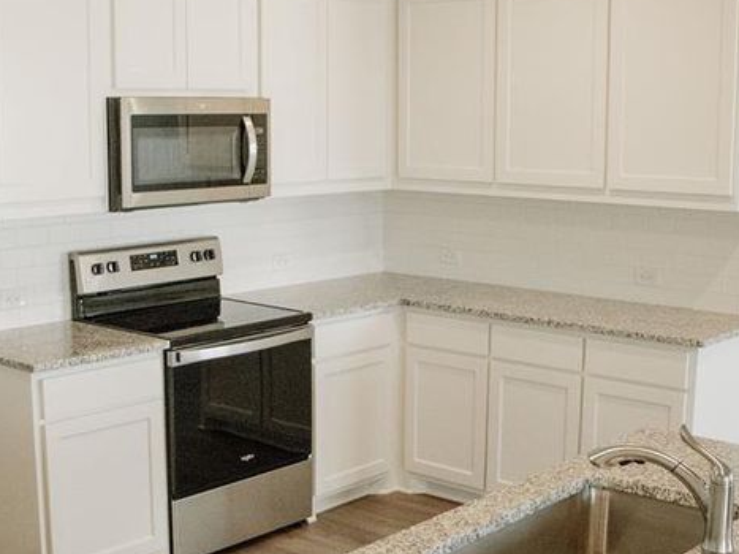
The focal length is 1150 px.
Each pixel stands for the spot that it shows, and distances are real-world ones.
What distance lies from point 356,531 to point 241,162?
154cm

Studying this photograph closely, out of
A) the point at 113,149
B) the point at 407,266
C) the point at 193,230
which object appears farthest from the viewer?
the point at 407,266

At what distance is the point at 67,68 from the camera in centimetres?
389

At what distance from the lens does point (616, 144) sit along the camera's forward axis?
4.56 metres

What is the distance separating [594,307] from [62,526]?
230 cm

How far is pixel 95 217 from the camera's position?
4.38 meters

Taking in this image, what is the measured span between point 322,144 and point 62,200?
52.6 inches

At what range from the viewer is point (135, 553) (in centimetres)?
393

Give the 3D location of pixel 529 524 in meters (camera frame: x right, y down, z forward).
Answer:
(0.33, 0.51, 2.34)

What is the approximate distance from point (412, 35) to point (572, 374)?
1698 mm

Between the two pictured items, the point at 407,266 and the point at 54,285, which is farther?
the point at 407,266

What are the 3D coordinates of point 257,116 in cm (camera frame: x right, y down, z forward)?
(-44, -63, 451)

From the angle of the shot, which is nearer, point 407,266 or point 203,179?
point 203,179

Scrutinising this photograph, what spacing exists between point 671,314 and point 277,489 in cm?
171

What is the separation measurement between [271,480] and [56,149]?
1490 mm

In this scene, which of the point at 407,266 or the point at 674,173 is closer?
the point at 674,173

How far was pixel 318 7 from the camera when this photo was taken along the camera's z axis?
189 inches

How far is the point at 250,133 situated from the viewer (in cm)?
443

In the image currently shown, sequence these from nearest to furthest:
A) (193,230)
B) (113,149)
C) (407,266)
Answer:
1. (113,149)
2. (193,230)
3. (407,266)

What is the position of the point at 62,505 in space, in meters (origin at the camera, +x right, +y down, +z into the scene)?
(-1.01, 0.75, 3.70)

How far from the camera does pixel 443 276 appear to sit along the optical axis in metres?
5.51

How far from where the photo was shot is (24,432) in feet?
12.0

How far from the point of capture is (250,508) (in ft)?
14.2
